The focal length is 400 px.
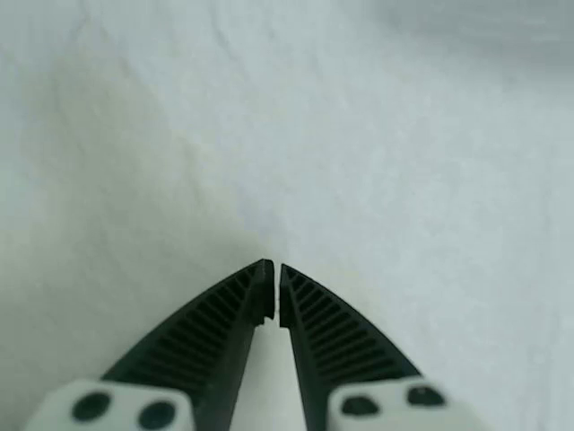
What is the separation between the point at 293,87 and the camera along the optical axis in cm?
14.9

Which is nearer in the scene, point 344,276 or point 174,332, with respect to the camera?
point 174,332

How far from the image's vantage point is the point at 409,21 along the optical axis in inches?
5.98

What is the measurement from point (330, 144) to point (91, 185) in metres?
0.086

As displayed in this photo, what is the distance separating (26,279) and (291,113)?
109 mm

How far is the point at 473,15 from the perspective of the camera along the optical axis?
0.152 meters

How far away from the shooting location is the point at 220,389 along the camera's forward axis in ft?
0.274

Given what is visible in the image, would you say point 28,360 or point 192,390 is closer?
point 192,390

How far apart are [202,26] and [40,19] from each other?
61 millimetres

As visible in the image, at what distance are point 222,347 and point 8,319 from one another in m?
0.094

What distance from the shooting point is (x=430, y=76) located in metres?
0.149

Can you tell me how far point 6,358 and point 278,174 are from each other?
0.366ft

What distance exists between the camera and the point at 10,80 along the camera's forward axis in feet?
0.488

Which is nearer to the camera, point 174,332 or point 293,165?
point 174,332

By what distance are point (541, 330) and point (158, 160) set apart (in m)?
0.145

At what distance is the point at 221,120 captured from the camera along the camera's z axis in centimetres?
14.7

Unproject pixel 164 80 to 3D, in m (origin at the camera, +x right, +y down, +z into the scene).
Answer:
(-0.048, -0.050, 0.149)

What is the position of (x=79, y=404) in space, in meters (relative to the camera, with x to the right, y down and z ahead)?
(-0.037, 0.032, 0.070)

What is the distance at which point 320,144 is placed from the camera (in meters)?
0.146

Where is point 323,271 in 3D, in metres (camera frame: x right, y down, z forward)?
(0.009, 0.019, 0.140)

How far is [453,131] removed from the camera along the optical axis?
0.147 meters
